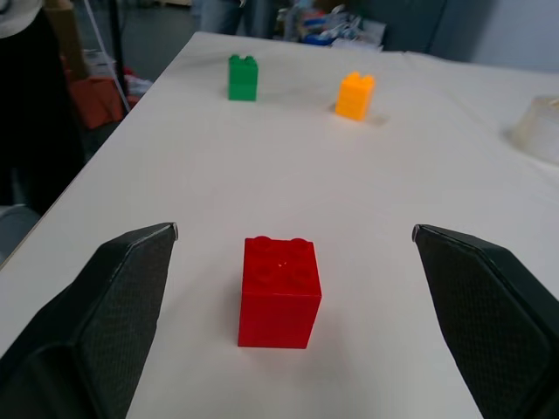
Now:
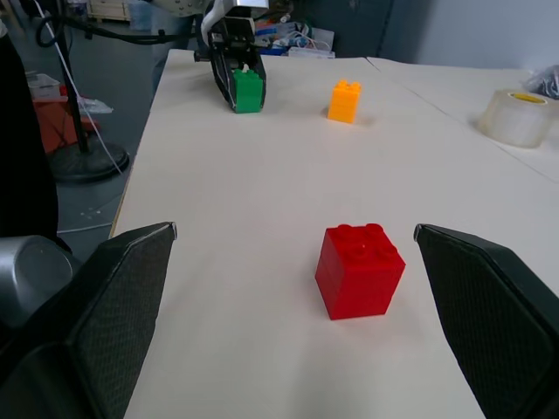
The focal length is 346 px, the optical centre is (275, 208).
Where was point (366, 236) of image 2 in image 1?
[288, 252]
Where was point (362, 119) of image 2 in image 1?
[374, 117]
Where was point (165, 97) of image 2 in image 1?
[168, 79]
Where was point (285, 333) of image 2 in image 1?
[180, 353]
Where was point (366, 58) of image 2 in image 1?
[403, 53]
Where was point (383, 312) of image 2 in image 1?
[303, 346]
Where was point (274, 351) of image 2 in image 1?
[159, 372]
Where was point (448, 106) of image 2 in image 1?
[482, 112]
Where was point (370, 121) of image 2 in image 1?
[382, 121]
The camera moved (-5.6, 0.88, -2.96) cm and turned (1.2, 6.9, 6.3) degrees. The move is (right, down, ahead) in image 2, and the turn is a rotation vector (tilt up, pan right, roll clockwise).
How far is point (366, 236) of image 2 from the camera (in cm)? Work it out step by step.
Match in image 1: (288, 252)
Lens distortion: small
With the camera's turn undone = (288, 252) rotated by (-1.2, -6.9, -6.3) degrees = (252, 260)
Disparity in x = 252 - 366 = -114 px
Pixels from centre = 252 - 275 = -23 px
Depth = (focal length * move right - pixels from centre * move ahead) / disparity = (346 * (-5.6) - (-23) * (-2.96)) / (-114) = (-1937.6 - 68.08) / (-114) = -2005.68 / (-114) = 17.6 cm
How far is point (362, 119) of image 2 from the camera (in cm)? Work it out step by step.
Match in image 1: (374, 117)
Lens distortion: small
With the camera's turn undone = (374, 117) rotated by (-1.2, -6.9, -6.3) degrees = (320, 119)
Disparity in x = 320 - 362 = -42 px
Pixels from centre = 320 - 275 = 45 px
Depth = (focal length * move right - pixels from centre * move ahead) / disparity = (346 * (-5.6) - 45 * (-2.96)) / (-42) = (-1937.6 - (-133.2)) / (-42) = -1804.4 / (-42) = 43.0 cm
